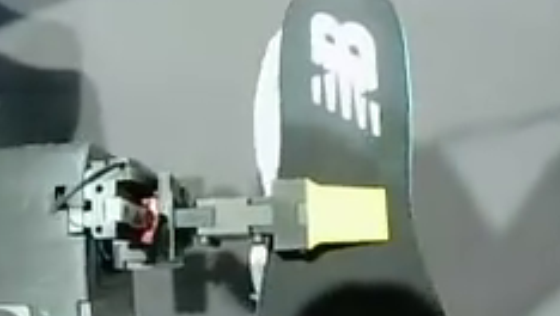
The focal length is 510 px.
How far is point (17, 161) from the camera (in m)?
0.167
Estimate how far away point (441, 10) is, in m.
0.457
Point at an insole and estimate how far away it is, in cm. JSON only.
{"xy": [357, 302], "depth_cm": 21.1}
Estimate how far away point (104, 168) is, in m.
0.164
